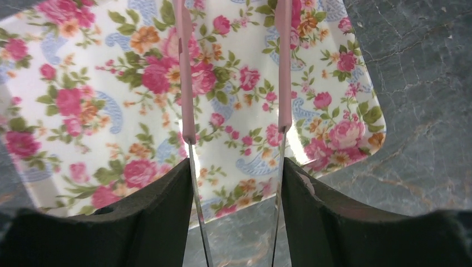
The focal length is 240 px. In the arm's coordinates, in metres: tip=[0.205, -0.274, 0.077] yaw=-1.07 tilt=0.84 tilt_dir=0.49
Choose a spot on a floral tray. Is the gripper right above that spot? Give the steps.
Floral tray: pixel (91, 117)
Going straight down, the gripper lands at: (236, 152)
Offset right in the picture ≈ -0.126 m
Offset up in the picture ≈ 0.032 m
Picture right, in the arm's axes = (cos(yaw), sin(yaw)) = (cos(-1.07), sin(-1.07)) = (0.480, -0.877)
Picture up, in the arm's axes = (-sin(yaw), cos(yaw)) = (0.877, 0.480)
Move = offset right * picture right + offset up * picture up = -0.126 * (0.480, -0.877) + 0.032 * (0.877, 0.480) = (-0.032, 0.126) m
New position = tip + move = (0.205, -0.274) + (-0.032, 0.126) = (0.173, -0.148) m
Distance to move = sqrt((-0.032)^2 + 0.126^2) = 0.130 m
Lined up (within 0.02 m)? 0.130 >= 0.02, so no
